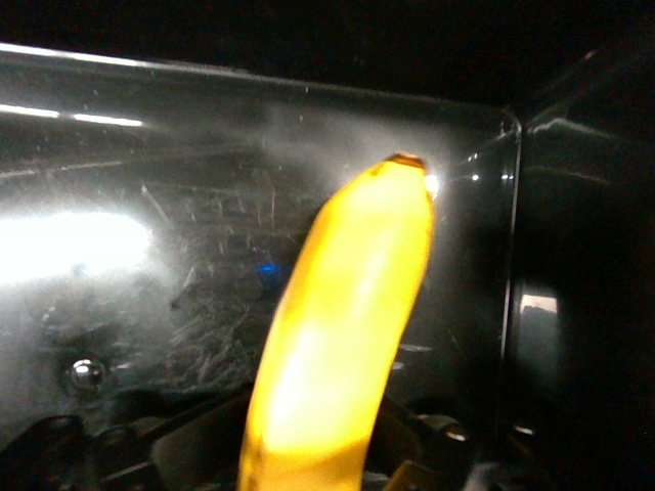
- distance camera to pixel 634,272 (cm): 10.7
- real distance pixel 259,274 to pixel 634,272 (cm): 11.3
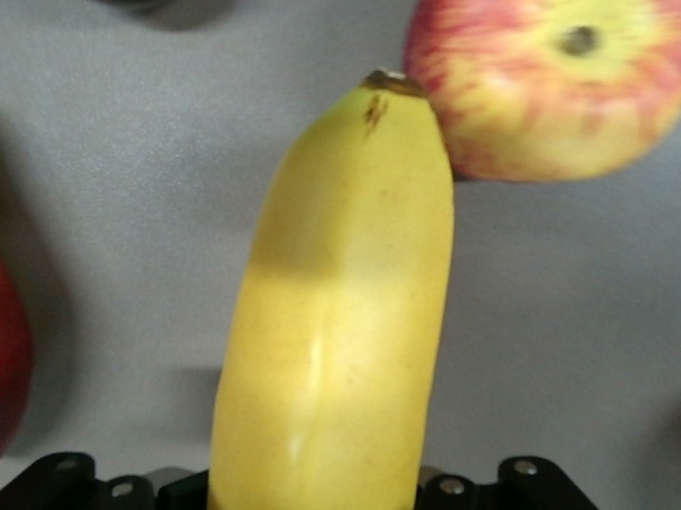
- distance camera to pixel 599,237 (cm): 18.9
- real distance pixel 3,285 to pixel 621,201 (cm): 20.3
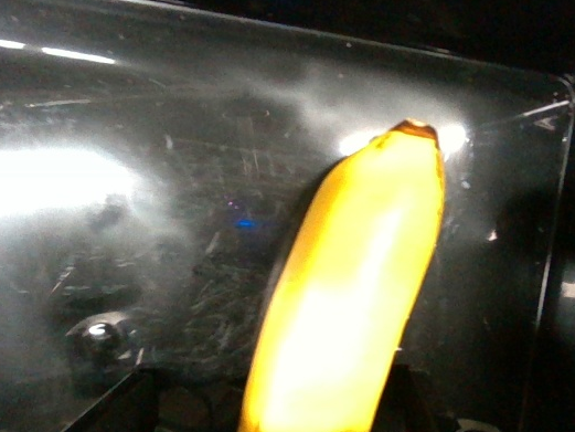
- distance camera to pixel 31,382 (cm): 14.1
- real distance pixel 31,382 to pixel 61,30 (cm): 11.3
